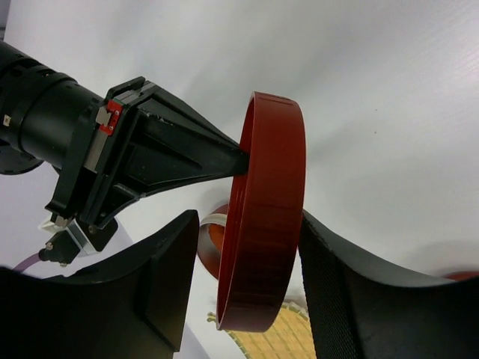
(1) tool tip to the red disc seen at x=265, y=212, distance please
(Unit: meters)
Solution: 0.049 m.
